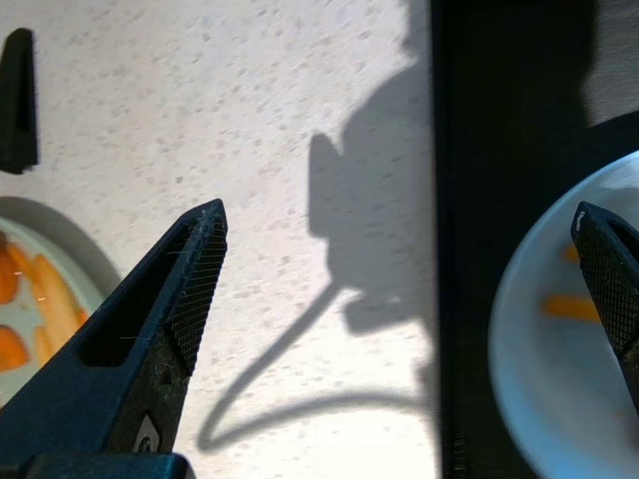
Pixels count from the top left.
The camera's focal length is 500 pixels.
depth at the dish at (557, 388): 6.5 inches
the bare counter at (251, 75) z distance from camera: 8.8 inches
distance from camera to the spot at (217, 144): 9.3 inches
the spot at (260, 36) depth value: 8.6 inches
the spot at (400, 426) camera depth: 8.6 inches
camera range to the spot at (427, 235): 7.9 inches
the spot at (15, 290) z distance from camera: 11.6 inches
